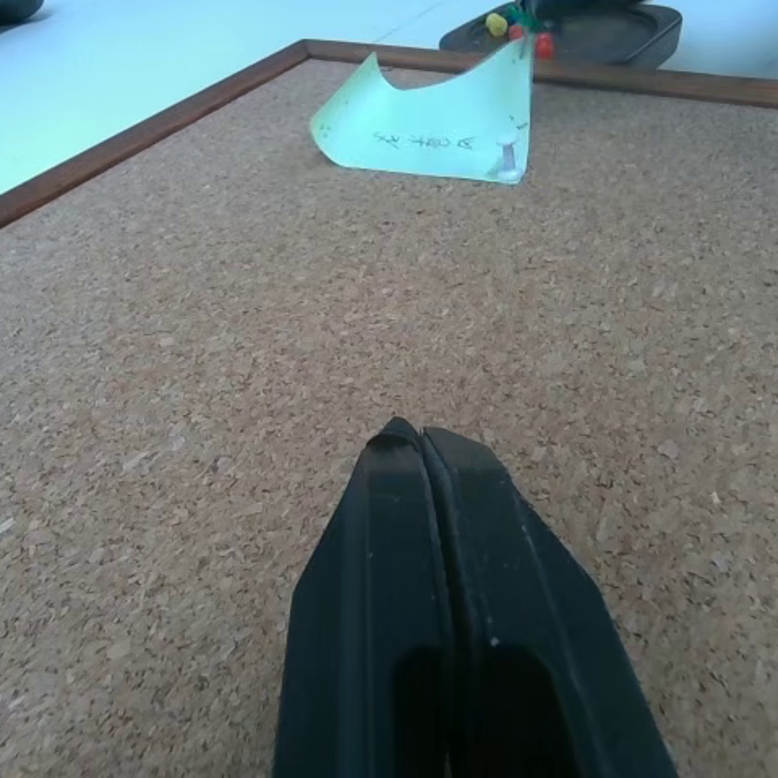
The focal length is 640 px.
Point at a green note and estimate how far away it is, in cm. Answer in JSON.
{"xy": [457, 128], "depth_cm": 21.4}
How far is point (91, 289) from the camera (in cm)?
17.1
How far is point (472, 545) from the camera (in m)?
0.069
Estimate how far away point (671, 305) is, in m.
0.139
